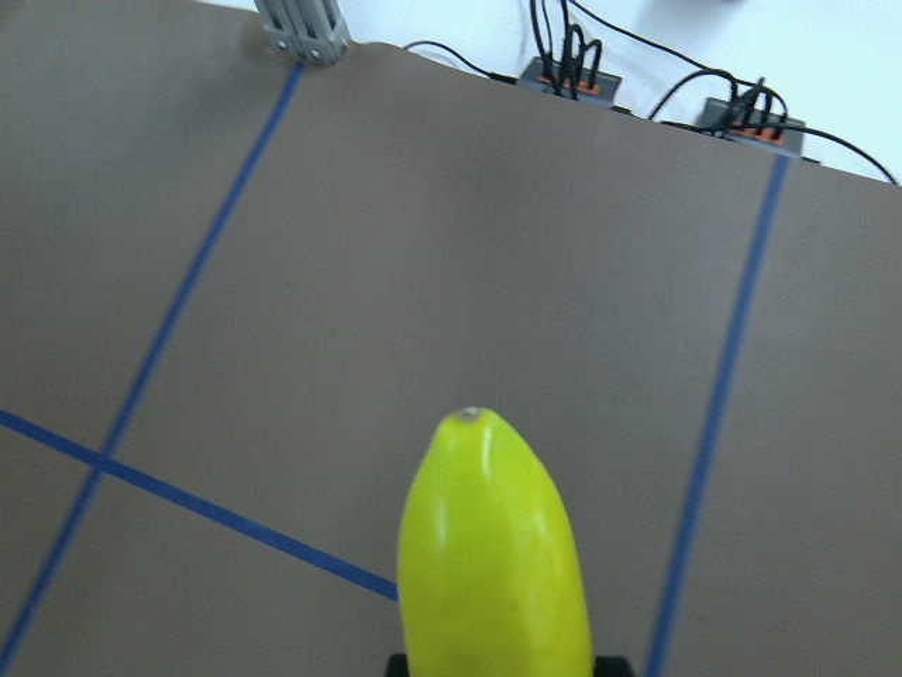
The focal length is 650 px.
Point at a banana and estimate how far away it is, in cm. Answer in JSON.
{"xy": [489, 581], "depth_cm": 11.7}
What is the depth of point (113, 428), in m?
0.51
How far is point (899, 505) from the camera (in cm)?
39.8
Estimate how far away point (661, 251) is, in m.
0.48
